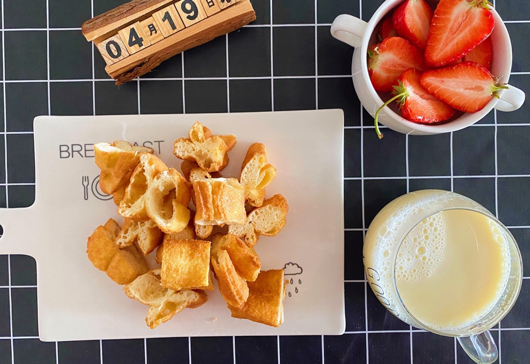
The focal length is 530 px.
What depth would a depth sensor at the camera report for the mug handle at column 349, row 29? around 33.8 cm
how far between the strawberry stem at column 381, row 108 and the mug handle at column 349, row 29 around 5.4 cm
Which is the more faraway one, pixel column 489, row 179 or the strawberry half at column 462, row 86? pixel column 489, row 179
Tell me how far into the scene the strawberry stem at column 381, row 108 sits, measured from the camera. around 33.8 cm
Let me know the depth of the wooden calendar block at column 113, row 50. around 36.5 cm
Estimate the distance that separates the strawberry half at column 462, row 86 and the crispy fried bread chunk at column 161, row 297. around 24.1 cm
